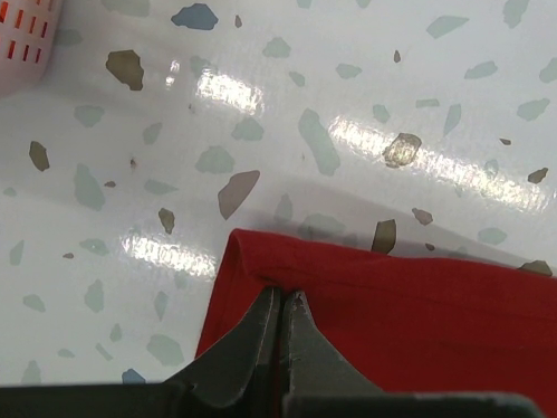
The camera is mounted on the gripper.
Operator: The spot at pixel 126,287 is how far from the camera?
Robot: 219 millimetres
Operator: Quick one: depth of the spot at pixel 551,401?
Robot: 221 millimetres
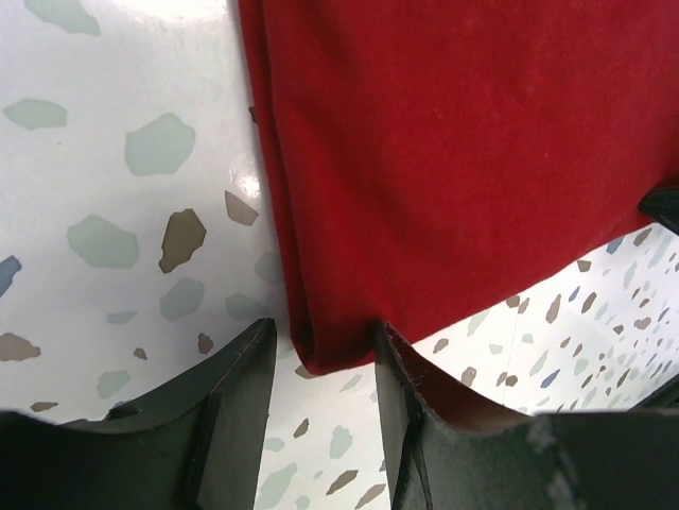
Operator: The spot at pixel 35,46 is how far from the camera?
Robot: 90 millimetres
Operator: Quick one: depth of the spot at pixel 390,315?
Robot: 164 millimetres
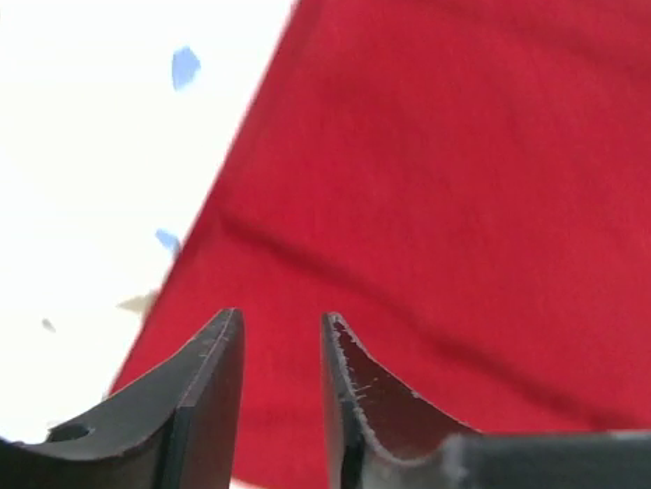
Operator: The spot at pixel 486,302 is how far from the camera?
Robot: 253 millimetres
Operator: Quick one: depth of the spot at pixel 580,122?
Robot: 221 millimetres
